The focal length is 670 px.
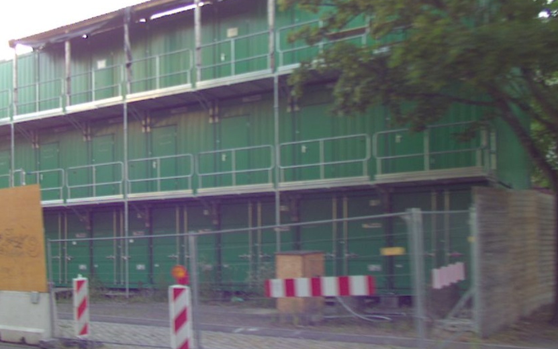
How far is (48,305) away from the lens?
11837mm

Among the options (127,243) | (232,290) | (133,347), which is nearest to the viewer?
(133,347)

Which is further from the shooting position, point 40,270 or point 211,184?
point 211,184

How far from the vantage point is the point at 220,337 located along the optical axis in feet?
39.8

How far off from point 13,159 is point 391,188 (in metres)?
12.4

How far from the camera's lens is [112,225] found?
824 inches

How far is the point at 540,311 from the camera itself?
47.1 feet

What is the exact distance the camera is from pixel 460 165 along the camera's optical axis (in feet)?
50.5

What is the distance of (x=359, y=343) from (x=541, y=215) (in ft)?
19.4

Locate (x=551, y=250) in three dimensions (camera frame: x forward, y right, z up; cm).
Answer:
(1566, 577, -165)

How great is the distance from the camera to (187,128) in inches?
783

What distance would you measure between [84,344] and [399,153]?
29.9 feet

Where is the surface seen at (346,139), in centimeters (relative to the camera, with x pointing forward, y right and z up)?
(1775, 164, 82)

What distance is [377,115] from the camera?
1745 centimetres

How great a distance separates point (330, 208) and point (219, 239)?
3.41 m

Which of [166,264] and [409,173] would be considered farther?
[166,264]

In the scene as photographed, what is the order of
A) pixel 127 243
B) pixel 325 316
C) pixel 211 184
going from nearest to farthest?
pixel 325 316 < pixel 211 184 < pixel 127 243

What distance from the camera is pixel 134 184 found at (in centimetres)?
2060

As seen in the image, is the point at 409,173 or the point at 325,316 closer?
the point at 325,316

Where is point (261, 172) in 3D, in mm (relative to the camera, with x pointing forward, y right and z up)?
(18691, -517, 62)

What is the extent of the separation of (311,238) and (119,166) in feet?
22.6

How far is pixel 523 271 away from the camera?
537 inches

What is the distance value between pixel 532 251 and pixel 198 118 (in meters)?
9.65
